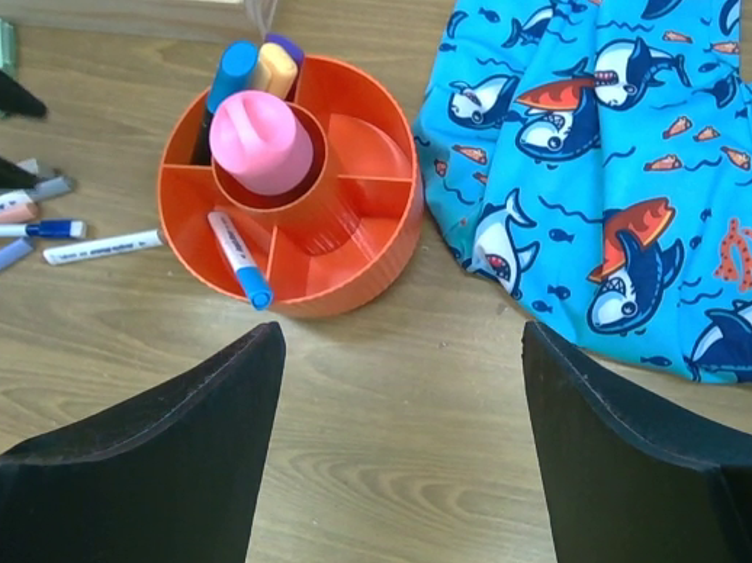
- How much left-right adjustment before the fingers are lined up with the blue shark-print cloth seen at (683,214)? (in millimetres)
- right 165 millimetres
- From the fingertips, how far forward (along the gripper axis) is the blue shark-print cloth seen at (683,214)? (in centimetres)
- about 16.2 centimetres
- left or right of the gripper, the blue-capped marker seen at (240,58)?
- left
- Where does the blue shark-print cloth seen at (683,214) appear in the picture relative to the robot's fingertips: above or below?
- above
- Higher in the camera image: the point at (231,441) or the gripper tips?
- the gripper tips
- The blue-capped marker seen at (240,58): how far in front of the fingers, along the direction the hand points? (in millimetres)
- about 173 millimetres
